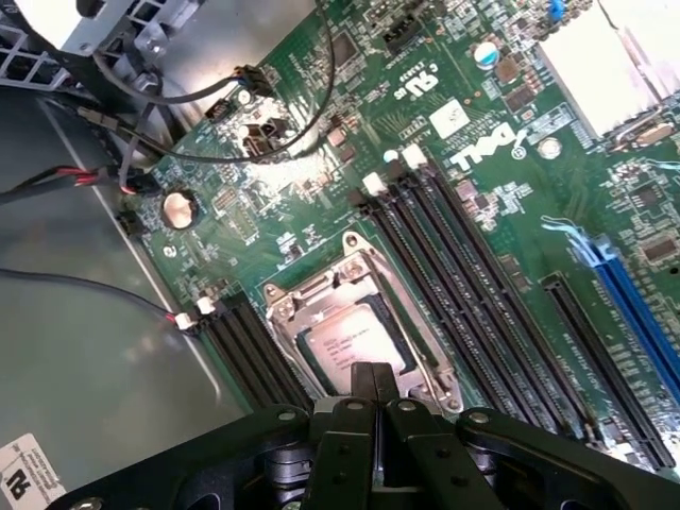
(1) Looking at this photo, what's the depth of the metal-framed socket at (319, 293)?
A. 15 cm
B. 21 cm
C. 30 cm
Solution: B
(2) distance camera the cpu at (357, 341)
A. 21 cm
B. 41 cm
C. 163 cm
D. 82 cm
Solution: A
(3) What distance is there between the green motherboard at (308, 211) and pixel (335, 374)?
A. 14 cm
B. 8 cm
C. 5 cm
Solution: B
(4) Depth estimate for pixel (335, 374), please.
A. 39 cm
B. 22 cm
Solution: B
(5) how far the cpu at (357, 341) from pixel (472, 177)
A. 9 cm
B. 3 cm
C. 16 cm
D. 5 cm
Solution: A
(6) Where along the depth axis is the green motherboard at (308, 211), counting from the camera?
A. 43 cm
B. 21 cm
Solution: B
(7) Is pixel (97, 273) nearer the camera than pixel (472, 177), or is it the reverse?
A. pixel (472, 177)
B. pixel (97, 273)
Solution: A
(8) Please report the distance between the lens and pixel (400, 307).
A. 20 cm
B. 67 cm
C. 37 cm
Solution: A
